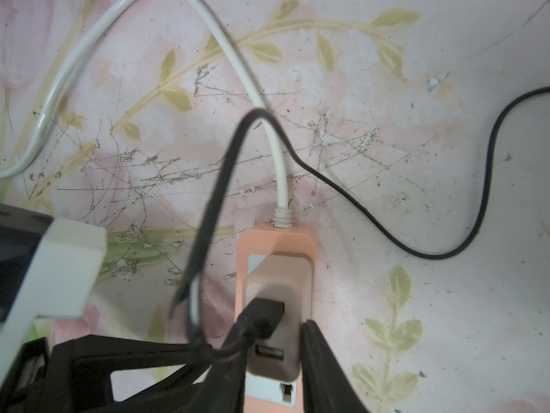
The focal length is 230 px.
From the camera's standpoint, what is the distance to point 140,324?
0.652ft

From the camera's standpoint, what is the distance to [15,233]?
0.075m

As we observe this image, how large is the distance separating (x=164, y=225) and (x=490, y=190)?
23.0 centimetres

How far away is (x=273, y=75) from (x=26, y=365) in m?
0.217

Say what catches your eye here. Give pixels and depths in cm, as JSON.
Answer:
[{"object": "printed floral tabletop", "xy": [355, 149], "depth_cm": 15.8}, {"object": "peach adapter", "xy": [276, 278], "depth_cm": 9.3}]

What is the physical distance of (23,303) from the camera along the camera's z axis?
0.253 feet

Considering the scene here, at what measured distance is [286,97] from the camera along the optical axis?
0.548 feet

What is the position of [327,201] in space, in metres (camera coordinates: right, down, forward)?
(0.037, -0.004, 0.163)

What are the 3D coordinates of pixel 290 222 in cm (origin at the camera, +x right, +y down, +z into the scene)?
(1.0, 0.9, 15.5)

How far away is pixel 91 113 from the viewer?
0.668 ft

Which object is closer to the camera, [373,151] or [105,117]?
[373,151]

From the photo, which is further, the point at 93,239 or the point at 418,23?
the point at 418,23

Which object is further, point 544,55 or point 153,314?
point 153,314

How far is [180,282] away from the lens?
18.8 centimetres

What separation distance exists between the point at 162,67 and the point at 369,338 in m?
0.248

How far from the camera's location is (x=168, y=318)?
0.632 ft

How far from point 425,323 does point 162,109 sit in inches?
9.52

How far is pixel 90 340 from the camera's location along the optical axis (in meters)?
0.134
